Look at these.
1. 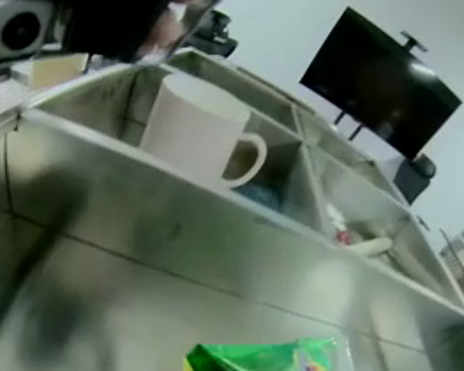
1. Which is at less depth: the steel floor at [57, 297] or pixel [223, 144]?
steel floor at [57, 297]
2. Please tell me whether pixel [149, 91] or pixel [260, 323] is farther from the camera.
pixel [149, 91]
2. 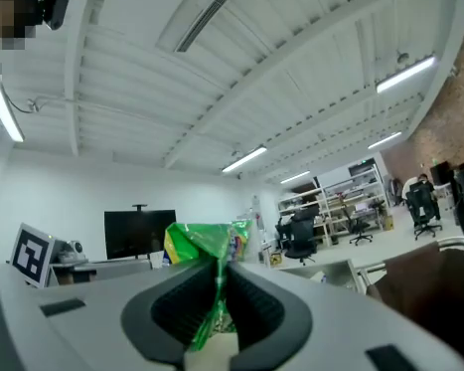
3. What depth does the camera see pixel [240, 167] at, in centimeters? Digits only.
414.2
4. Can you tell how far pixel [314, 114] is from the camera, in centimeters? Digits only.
255.1
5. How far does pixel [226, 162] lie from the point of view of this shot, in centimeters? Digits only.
363.7
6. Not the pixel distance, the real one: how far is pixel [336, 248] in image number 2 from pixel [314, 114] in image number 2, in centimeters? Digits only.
312.3
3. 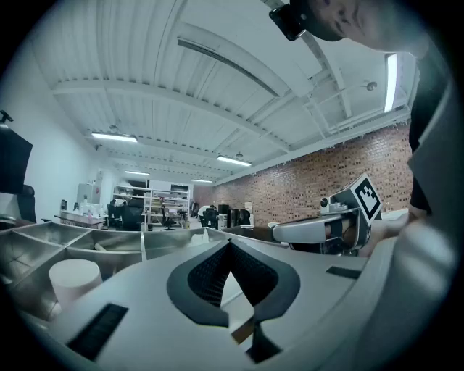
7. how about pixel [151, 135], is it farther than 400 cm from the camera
no
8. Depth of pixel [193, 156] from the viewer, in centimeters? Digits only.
360.0
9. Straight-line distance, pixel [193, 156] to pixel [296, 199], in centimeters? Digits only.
355.1
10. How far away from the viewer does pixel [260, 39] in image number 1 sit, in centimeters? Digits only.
257.3
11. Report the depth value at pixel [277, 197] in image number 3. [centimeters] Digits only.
331.1
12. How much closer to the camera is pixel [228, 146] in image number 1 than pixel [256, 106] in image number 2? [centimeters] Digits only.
187.1
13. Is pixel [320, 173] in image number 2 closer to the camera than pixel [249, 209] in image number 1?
no
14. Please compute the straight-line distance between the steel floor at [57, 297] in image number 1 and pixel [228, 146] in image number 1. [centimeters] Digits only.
18.8
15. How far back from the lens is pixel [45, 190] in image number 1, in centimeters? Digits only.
17.2
